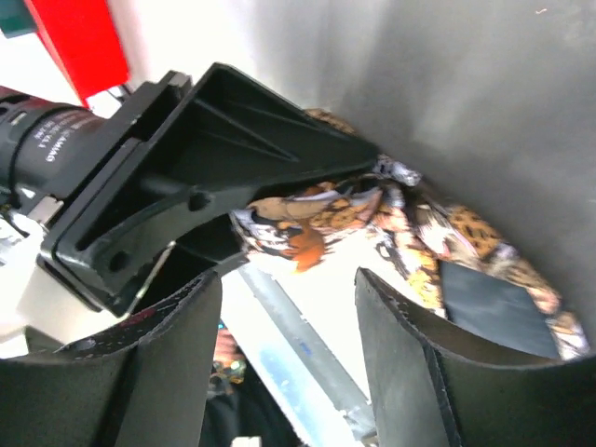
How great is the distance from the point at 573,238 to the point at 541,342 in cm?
5.0

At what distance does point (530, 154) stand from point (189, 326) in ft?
0.365

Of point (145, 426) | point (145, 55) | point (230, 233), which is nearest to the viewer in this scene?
point (145, 426)

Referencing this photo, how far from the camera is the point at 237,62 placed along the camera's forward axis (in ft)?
0.771

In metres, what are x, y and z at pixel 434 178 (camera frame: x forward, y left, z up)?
(0.144, -0.054, 0.019)

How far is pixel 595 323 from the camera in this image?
118 mm

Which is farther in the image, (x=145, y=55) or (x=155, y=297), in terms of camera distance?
(x=145, y=55)

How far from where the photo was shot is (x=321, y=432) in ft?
1.873

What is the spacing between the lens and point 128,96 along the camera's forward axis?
0.590 m

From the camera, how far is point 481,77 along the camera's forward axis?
0.110m

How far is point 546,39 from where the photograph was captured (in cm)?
9.2

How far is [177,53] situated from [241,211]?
9.48 inches

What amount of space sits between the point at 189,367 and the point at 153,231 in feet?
0.155

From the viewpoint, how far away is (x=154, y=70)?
40.9 centimetres

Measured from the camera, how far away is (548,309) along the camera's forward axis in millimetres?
128

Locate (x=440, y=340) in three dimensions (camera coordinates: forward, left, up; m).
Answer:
(0.080, -0.032, -0.025)

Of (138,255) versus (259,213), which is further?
(259,213)
